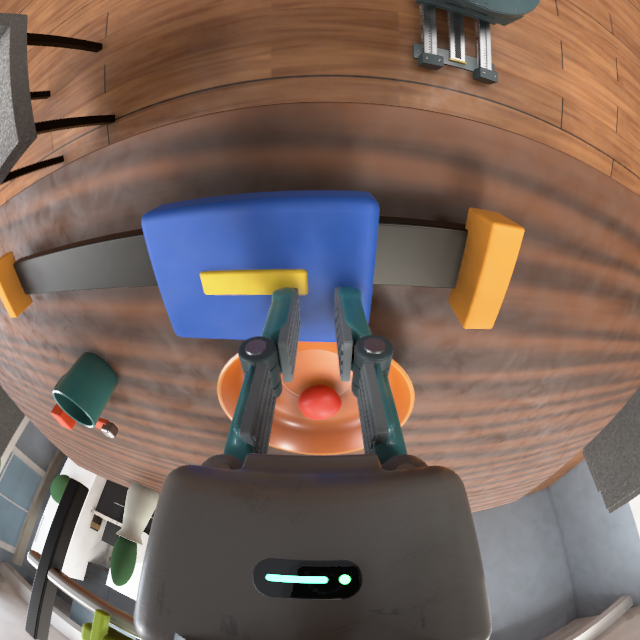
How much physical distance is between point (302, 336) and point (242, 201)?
84mm

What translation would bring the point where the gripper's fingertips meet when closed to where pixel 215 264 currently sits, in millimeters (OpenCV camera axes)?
(-54, -31, 1)

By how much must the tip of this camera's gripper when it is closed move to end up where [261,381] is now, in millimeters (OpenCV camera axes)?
(-18, 19, -46)

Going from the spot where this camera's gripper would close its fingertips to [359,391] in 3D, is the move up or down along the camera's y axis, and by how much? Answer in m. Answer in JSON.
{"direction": "down", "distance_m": 0.026}

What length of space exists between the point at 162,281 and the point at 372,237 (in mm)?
121

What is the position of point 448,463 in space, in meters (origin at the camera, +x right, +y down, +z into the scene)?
(0.236, 0.264, 0.421)

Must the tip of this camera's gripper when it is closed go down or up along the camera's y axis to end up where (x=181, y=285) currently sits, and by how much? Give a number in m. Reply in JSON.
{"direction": "up", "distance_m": 0.021}

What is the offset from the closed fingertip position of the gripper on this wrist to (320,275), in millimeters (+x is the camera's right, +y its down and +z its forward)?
(2, -24, 3)

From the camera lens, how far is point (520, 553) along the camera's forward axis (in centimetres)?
251.7

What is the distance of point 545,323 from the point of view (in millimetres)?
230

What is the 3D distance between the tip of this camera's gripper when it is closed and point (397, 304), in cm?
11.4

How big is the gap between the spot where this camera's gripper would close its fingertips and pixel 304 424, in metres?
0.207

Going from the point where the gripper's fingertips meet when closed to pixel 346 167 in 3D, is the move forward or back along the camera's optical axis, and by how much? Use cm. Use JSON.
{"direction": "forward", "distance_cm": 2.8}

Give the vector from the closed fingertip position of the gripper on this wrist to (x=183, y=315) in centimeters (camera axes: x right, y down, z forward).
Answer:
(-8.4, -0.4, 2.2)

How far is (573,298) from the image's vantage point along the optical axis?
0.685 ft

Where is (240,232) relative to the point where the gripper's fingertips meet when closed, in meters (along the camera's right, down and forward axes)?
(-0.037, -0.044, -0.010)

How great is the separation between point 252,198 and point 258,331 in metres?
0.078

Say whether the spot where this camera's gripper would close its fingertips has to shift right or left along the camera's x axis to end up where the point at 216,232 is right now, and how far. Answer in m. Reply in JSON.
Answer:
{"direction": "left", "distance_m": 0.050}

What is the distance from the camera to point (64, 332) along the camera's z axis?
27.2cm

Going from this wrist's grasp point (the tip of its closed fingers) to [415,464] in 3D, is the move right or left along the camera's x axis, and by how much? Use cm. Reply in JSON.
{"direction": "right", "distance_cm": 2.7}
